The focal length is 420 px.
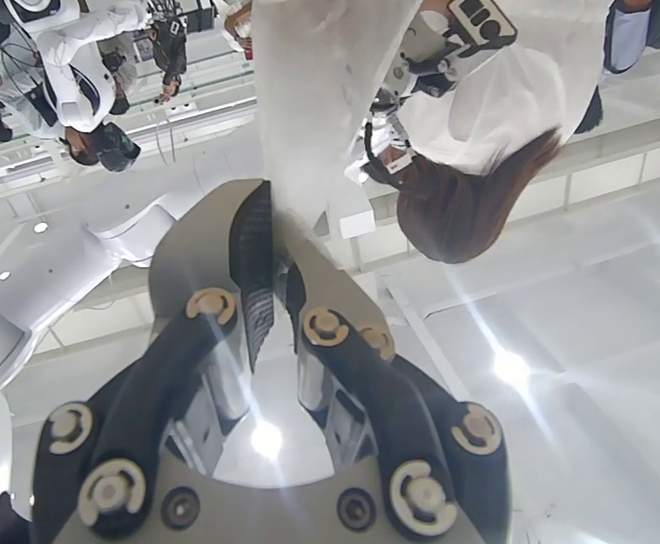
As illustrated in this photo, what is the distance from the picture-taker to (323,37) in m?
0.109

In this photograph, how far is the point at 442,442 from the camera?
78mm

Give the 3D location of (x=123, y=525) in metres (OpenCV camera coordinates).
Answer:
(-0.028, 0.035, 0.057)

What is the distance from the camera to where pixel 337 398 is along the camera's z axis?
85 millimetres

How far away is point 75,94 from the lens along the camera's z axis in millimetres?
1469

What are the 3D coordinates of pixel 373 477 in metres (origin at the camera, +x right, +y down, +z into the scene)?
(0.006, 0.031, 0.069)

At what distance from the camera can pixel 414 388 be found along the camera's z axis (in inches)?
3.25

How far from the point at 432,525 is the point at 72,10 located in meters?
2.047

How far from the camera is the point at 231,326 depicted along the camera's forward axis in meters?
0.089

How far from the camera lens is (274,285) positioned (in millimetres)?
128

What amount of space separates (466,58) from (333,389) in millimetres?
395

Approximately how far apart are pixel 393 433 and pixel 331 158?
7.8cm

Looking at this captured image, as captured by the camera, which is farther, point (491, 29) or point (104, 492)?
point (491, 29)

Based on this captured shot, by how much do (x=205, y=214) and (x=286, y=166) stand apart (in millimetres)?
29

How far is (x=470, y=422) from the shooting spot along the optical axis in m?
0.080

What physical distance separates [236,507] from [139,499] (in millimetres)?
14

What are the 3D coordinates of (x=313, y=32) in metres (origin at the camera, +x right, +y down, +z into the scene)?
(-0.004, -0.066, 0.108)

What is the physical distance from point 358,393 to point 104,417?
4.6cm

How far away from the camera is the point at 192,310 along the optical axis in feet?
0.291
